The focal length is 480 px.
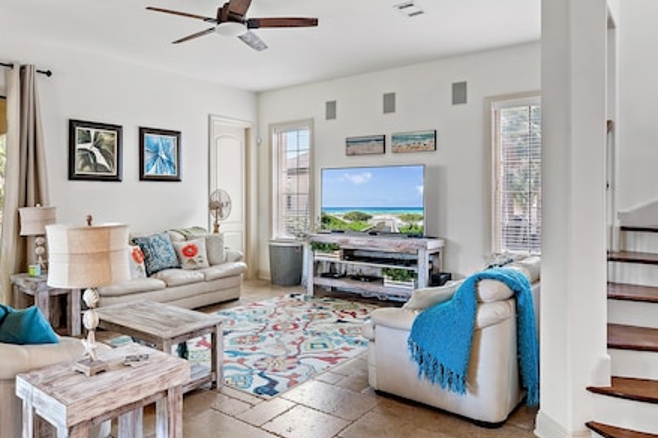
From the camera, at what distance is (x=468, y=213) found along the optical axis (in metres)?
5.74

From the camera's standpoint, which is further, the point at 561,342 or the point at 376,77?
the point at 376,77

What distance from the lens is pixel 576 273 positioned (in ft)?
8.58

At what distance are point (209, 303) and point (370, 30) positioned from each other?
343 cm

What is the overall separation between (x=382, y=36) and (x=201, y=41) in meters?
1.87

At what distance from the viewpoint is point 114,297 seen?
4405 mm

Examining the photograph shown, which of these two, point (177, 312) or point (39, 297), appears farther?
point (39, 297)

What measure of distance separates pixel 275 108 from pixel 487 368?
207 inches

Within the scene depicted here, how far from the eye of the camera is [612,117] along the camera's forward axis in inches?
146

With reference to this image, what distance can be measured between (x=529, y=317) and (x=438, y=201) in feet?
9.72

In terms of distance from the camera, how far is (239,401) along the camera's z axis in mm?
3106

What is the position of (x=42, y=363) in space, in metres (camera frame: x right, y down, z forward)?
(-1.25, 0.63, 2.00)

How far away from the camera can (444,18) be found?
175 inches

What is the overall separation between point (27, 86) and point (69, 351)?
3494 mm

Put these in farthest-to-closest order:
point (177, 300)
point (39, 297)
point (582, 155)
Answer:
point (177, 300) → point (39, 297) → point (582, 155)

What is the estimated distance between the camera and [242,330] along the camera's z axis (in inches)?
180

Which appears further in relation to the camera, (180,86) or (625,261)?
(180,86)

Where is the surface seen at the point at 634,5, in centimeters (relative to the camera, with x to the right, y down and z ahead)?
(237, -168, 400)

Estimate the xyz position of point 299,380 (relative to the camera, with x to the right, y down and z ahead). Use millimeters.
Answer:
(-227, 1132, 3468)

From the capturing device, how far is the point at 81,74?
4.97 m

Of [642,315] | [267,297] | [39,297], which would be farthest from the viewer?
[267,297]

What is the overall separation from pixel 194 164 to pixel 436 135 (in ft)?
10.4

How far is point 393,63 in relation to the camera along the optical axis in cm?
593
